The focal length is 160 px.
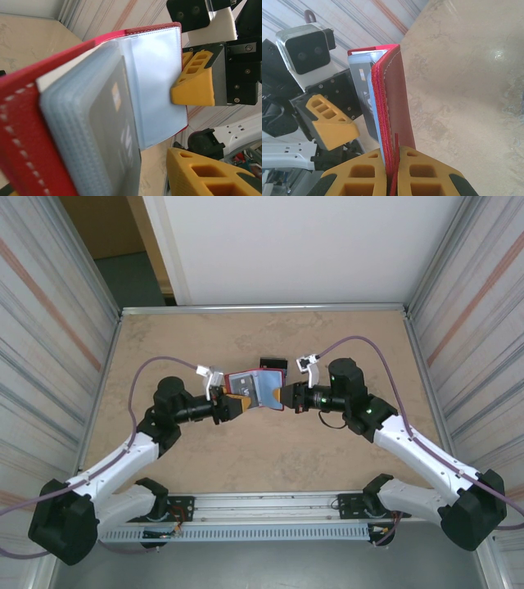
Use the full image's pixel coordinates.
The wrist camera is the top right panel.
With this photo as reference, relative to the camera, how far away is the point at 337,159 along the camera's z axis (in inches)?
16.64

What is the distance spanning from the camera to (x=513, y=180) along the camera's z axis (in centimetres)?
24.3

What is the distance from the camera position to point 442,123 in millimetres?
374

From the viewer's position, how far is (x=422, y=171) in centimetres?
7.3

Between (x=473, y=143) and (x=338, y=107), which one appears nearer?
(x=338, y=107)

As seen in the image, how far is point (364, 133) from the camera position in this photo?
0.58 metres

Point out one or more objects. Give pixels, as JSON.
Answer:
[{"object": "red cover", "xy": [395, 94]}]

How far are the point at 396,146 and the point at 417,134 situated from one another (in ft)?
1.14

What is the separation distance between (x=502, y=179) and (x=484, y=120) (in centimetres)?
10.1

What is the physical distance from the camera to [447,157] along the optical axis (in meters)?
0.33

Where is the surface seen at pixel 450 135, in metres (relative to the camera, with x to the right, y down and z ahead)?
(0.126, 0.083, 0.346)

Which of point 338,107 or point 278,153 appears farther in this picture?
point 278,153

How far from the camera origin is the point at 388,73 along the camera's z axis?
77mm

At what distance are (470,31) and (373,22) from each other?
1.348 feet

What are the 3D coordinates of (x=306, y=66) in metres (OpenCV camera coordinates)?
(-0.096, -0.034, 0.179)

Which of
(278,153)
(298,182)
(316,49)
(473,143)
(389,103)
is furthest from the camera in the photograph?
(298,182)

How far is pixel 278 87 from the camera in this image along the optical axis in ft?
0.74

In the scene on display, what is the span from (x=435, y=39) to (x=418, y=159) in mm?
529
